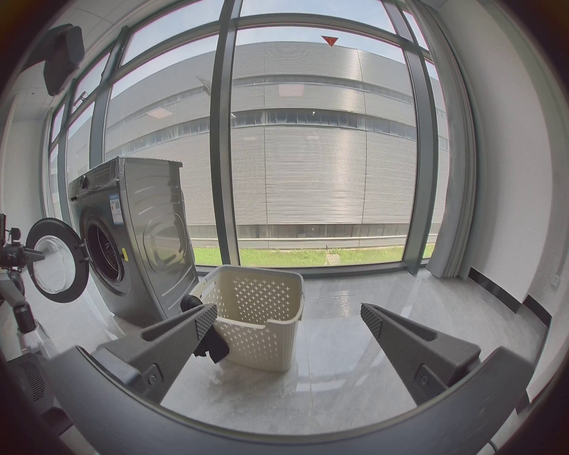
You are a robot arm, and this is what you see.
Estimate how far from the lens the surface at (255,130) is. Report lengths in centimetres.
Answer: The surface at (255,130) sits about 85.9 centimetres away.
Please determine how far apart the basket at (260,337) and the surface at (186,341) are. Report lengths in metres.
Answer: Approximately 0.435 metres.
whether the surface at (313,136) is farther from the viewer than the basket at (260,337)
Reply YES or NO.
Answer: YES.
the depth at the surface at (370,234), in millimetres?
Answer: The surface at (370,234) sits about 1093 millimetres away.
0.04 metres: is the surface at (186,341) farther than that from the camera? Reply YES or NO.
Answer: YES.
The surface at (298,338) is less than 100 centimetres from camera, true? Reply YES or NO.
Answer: YES.
